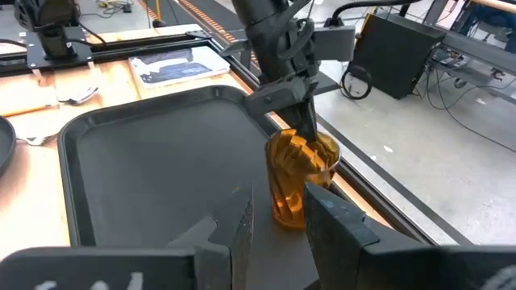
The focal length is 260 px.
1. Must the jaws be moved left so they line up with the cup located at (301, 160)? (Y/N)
N.
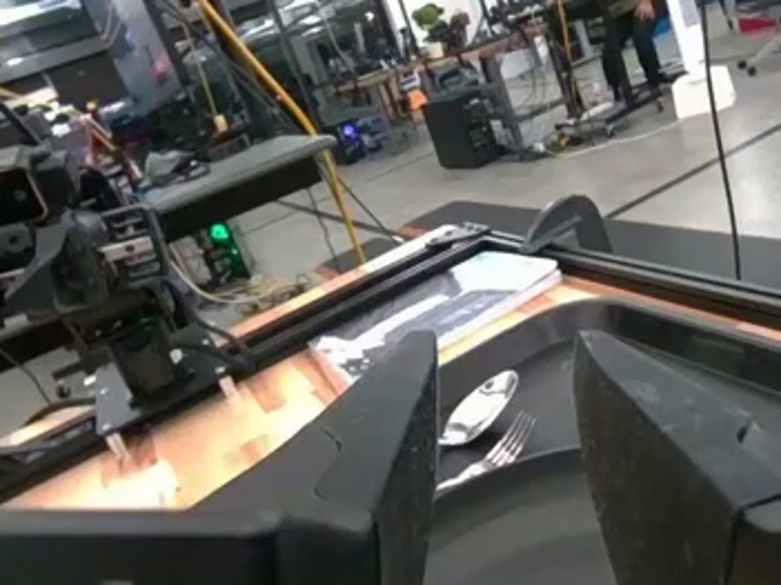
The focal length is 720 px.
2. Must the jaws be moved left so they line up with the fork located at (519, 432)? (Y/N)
N.
